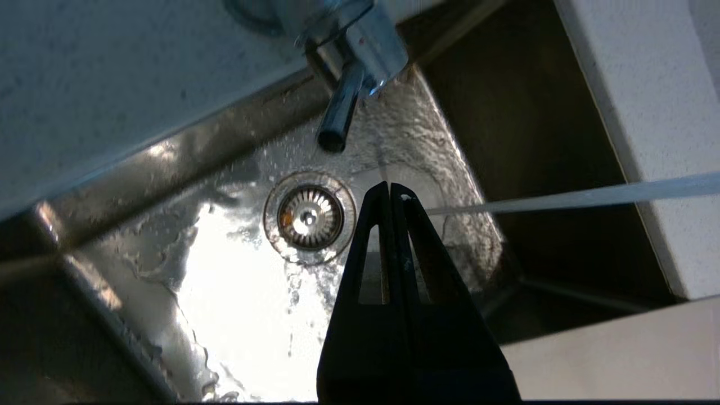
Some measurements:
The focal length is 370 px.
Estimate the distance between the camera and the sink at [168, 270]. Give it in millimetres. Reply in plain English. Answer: Around 395 millimeters.
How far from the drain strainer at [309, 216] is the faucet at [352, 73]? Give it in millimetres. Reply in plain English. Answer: Best guess: 316 millimeters.
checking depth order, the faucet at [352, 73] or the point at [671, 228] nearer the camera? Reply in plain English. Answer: Closer: the faucet at [352, 73]
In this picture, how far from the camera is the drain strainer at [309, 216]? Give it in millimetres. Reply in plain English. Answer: 457 millimeters, roughly.
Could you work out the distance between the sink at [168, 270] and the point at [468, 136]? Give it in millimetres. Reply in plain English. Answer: That's roughly 411 millimeters.
